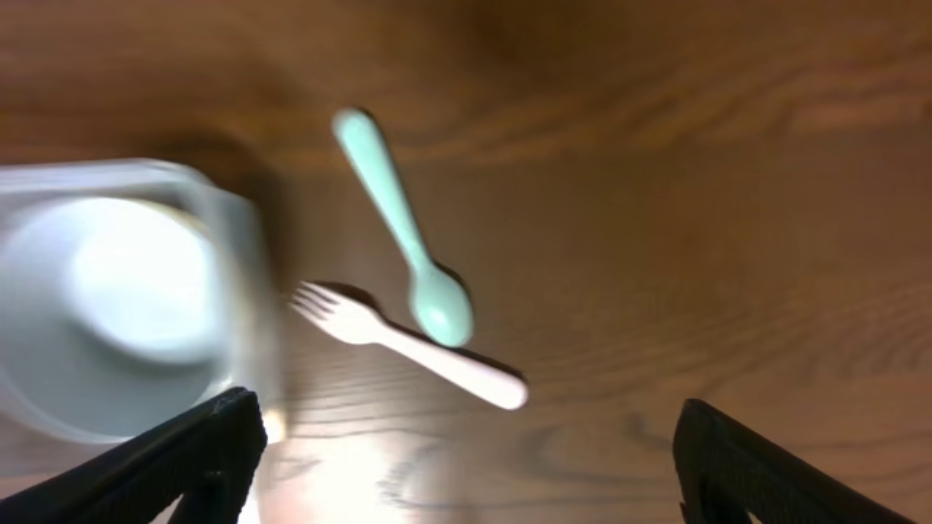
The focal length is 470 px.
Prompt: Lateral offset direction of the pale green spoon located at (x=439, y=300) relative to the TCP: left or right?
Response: left

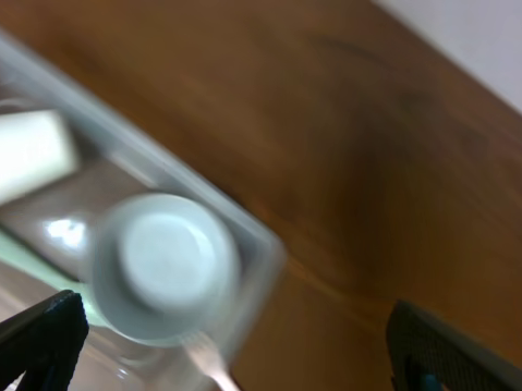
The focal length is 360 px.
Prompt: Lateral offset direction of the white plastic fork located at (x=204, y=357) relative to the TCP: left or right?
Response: left

